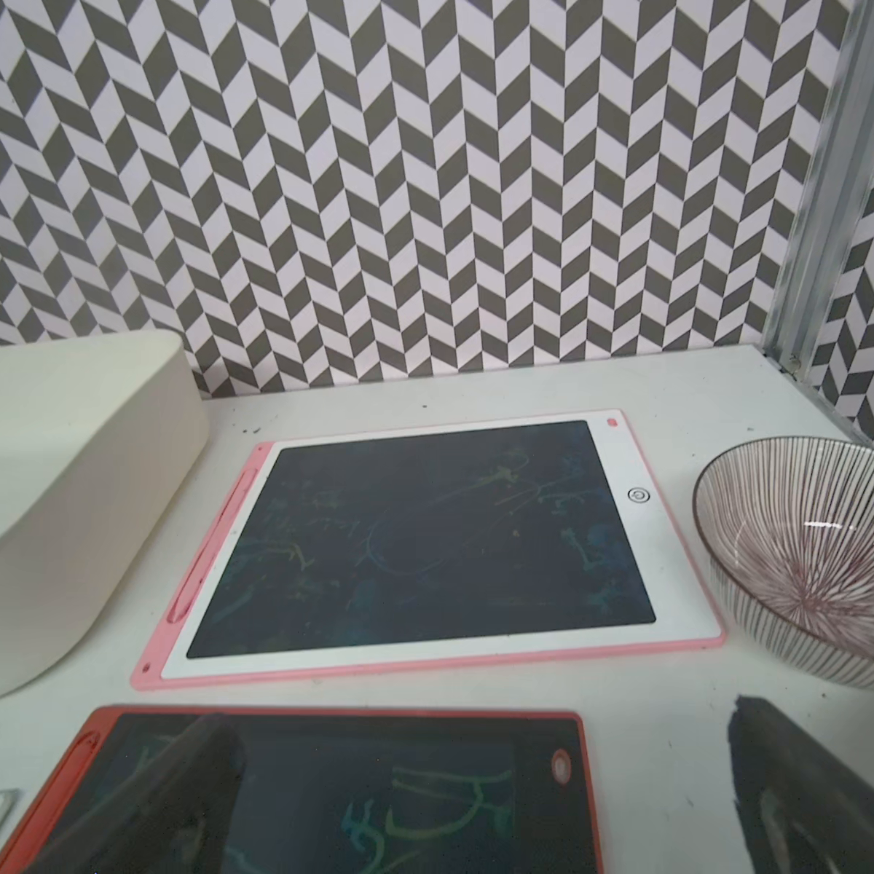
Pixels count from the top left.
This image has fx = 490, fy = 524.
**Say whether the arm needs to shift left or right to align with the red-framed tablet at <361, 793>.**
left

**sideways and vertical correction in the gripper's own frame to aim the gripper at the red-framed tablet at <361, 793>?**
left by 0.031 metres, down by 0.109 metres

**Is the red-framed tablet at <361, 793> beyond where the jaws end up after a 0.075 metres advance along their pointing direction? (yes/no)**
no

